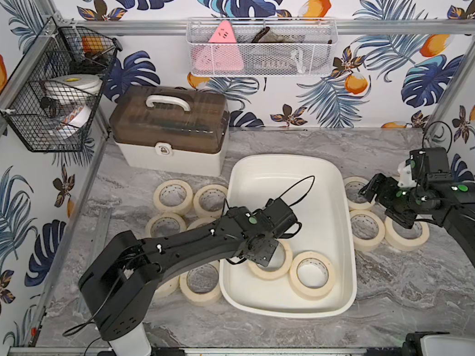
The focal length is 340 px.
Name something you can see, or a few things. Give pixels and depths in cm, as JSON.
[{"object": "pink triangular item", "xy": [222, 54], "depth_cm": 88.6}, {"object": "white item in basket", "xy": [77, 94], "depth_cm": 81.9}, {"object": "brown lidded storage case", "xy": [159, 129], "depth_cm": 99.6}, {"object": "black wire basket", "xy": [49, 106], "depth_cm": 95.1}]
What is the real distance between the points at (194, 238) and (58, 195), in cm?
67.3
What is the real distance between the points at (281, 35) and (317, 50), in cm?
11.1
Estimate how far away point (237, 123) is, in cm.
125.1
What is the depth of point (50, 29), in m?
0.91
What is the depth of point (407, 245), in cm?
92.4
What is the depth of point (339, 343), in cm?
79.8
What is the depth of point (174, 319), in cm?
83.0
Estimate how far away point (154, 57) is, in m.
1.05
